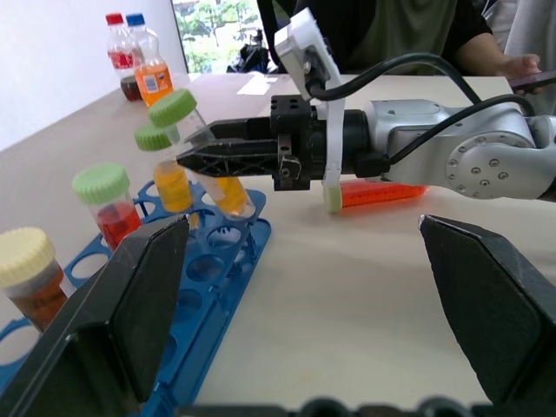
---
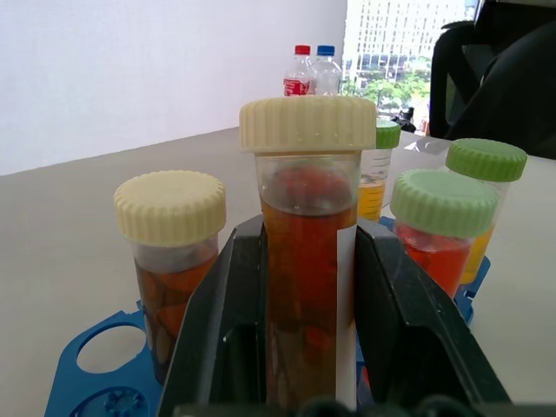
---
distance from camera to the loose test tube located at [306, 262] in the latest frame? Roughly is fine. approximately 8 centimeters
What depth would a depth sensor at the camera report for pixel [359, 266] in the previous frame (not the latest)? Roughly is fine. approximately 30 centimeters
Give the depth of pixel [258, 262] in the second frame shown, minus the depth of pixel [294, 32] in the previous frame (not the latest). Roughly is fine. -12 centimeters
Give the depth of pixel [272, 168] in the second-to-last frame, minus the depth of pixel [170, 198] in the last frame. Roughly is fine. 13 centimeters
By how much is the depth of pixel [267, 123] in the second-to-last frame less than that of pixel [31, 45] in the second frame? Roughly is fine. 20 centimeters
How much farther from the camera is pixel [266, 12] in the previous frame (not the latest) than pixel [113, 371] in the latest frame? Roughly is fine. 79 centimeters
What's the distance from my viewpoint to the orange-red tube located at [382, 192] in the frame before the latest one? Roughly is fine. approximately 35 centimeters
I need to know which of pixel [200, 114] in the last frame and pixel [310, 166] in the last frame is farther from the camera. pixel [200, 114] in the last frame
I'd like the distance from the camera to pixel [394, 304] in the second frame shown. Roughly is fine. approximately 6 centimeters
